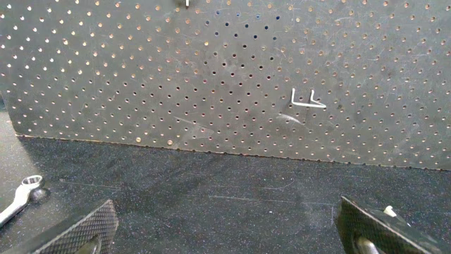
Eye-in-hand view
Question: Where should a highlight box go to cover the pegboard seen at <156, 73>, right or left?
Answer: Left

Question: Measuring x from the photo's centre, increasing to the left, is the wrench seen at <33, 183>'s horizontal error negative or positive?
Answer: Positive

Question: If I add a logo on one half, which half keeps it off the part of the pegboard seen at <156, 73>, right or left?
Answer: Right

Question: If I crop the image to keep only what lies left of the gripper, will the wrench seen at <33, 183> still be in the crop?
Answer: Yes

